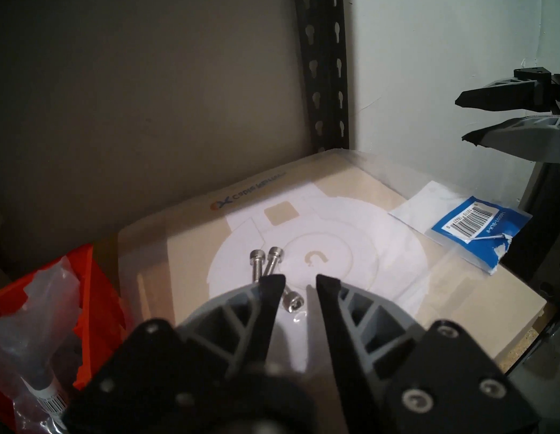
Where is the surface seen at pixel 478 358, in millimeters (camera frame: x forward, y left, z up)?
(58, -52, -38)

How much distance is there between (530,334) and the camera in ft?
0.427

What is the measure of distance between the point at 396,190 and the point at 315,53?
0.193 metres

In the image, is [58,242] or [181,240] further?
[58,242]

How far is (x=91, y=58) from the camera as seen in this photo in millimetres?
212

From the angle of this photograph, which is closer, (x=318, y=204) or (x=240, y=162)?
(x=318, y=204)

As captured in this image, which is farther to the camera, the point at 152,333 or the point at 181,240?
the point at 181,240

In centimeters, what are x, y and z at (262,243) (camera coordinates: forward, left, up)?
(18.1, 1.2, -1.9)

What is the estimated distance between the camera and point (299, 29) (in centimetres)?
26.3

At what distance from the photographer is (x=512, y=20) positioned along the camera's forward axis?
1.243 ft

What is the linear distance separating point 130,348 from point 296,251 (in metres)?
0.116

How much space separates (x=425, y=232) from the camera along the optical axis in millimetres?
160

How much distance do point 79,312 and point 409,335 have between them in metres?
0.160

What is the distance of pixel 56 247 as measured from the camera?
0.290 m

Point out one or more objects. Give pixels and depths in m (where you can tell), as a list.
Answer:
- blue-labelled clear bag [478,227]
- red case [97,291]: 0.146 m
- flat tan box [460,301]: 0.120 m

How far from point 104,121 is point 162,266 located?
17.6cm

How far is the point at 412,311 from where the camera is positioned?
0.402ft

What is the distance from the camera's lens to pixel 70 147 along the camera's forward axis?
246 mm
